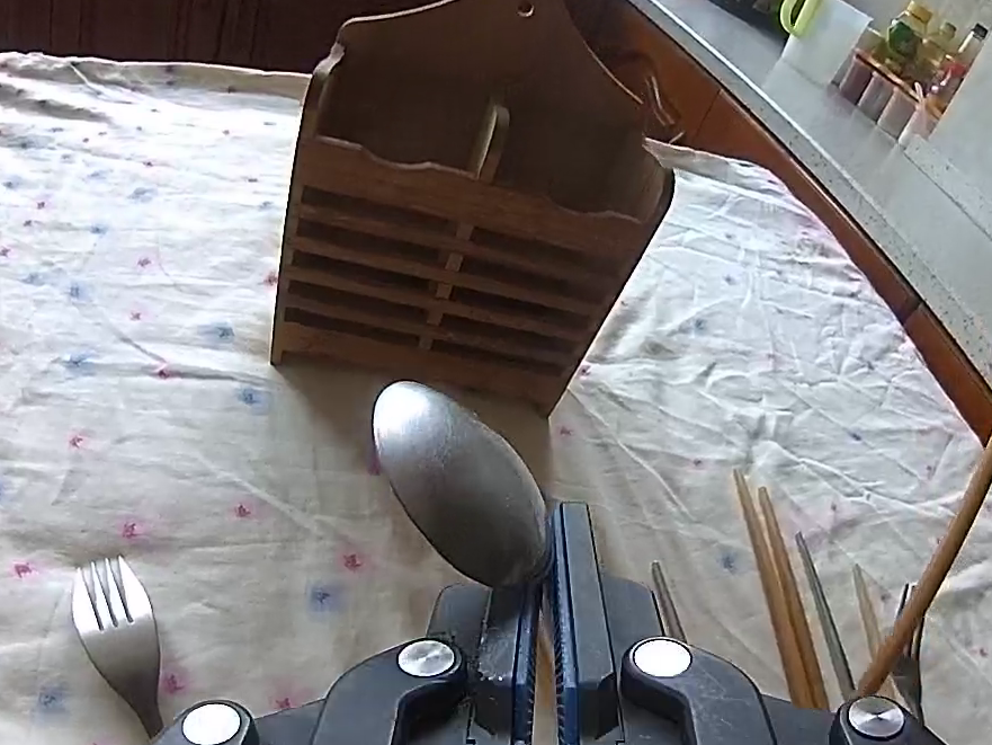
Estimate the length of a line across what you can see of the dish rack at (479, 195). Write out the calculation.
Actual size ≈ 14.3 cm
Opposite edges: (297, 148), (663, 214)
Size in the image = √((663 - 297)² + (214 - 148)²) = 372 px
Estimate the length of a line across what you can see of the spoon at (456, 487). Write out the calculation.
Actual size ≈ 1.8 cm
Opposite edges: (414, 523), (509, 444)
Size in the image = √((509 - 414)² + (523 - 444)²) = 124 px
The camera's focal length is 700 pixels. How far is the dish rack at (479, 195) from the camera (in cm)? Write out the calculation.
Depth = focal length · actual size / size in the image = 700 · 14.3 / 372 = 26.9 cm
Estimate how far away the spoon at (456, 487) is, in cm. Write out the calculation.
Depth = focal length · actual size / size in the image = 700 · 1.8 / 124 = 10.2 cm
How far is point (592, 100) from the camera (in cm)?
29.7
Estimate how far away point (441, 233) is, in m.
0.268
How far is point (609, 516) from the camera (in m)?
0.311
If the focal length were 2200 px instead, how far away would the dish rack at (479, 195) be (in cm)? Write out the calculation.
Depth = focal length · actual size / size in the image = 2200 · 14.3 / 372 = 84.6 cm
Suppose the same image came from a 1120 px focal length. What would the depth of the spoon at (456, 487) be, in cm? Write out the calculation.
Depth = focal length · actual size / size in the image = 1120 · 1.8 / 124 = 16.3 cm
